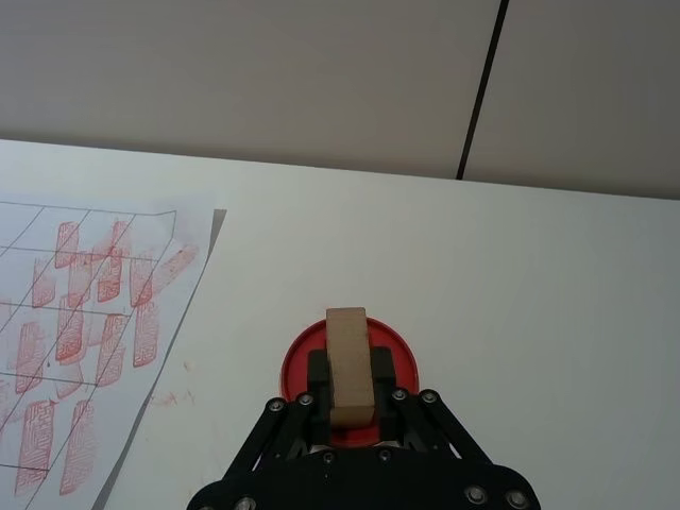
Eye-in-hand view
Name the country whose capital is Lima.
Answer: Peru
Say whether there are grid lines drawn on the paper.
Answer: Yes, there are.
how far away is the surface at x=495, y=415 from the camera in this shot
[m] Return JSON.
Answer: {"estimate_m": 0.207}
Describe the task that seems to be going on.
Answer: The robot seems to be stamping red block prints onto a gridded sheet of paper.
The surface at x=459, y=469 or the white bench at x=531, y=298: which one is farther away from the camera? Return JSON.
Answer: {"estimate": "white bench at x=531, y=298"}
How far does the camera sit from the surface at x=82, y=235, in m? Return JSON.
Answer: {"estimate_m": 0.268}
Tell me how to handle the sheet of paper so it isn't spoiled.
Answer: Lift it gently by the edges.
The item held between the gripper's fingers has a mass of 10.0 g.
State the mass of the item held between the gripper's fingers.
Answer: 10.0 g
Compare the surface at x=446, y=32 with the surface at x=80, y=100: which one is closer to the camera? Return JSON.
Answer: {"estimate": "surface at x=446, y=32"}
